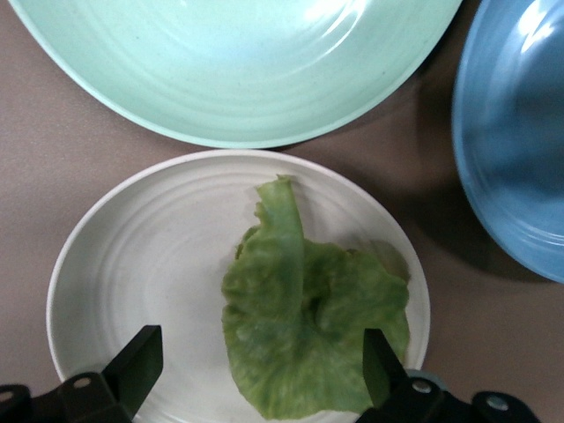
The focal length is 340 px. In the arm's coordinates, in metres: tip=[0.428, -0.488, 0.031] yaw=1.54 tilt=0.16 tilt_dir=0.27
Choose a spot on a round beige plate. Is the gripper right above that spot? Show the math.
Round beige plate: at (142, 248)
Where the gripper would land: (263, 321)
Gap right in the image ≈ -0.064 m
Gap up in the image ≈ 0.039 m
Image right, in the arm's axes = (cos(yaw), sin(yaw)) = (cos(1.54), sin(1.54)) = (0.031, 1.000)
Image up, in the arm's axes = (-sin(yaw), cos(yaw)) = (-1.000, 0.031)
Move = gap right × image right + gap up × image up = -0.064 × (0.031, 1.000) + 0.039 × (-1.000, 0.031) = (-0.041, -0.063) m
Goal = tip + move = (0.428, -0.488) + (-0.041, -0.063) = (0.387, -0.551) m
Distance to move = √((-0.041)² + (-0.063)²) = 0.075 m
Lined up (within 0.02 m)? 0.075 ≥ 0.02, so no
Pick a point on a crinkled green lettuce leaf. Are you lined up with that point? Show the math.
Crinkled green lettuce leaf: at (308, 318)
Where the gripper would land: (263, 321)
Gap right in the image ≈ 0.025 m
Gap up in the image ≈ -0.003 m
Image right, in the arm's axes = (cos(yaw), sin(yaw)) = (cos(1.54), sin(1.54)) = (0.031, 1.000)
Image up, in the arm's axes = (-sin(yaw), cos(yaw)) = (-1.000, 0.031)
Move = gap right × image right + gap up × image up = 0.025 × (0.031, 1.000) + (-0.003) × (-1.000, 0.031) = (0.004, 0.025) m
Goal = tip + move = (0.428, -0.488) + (0.004, 0.025) = (0.432, -0.463) m
Distance to move = √(0.004² + 0.025²) = 0.025 m
Lined up (within 0.02 m)? 0.025 ≥ 0.02, so no
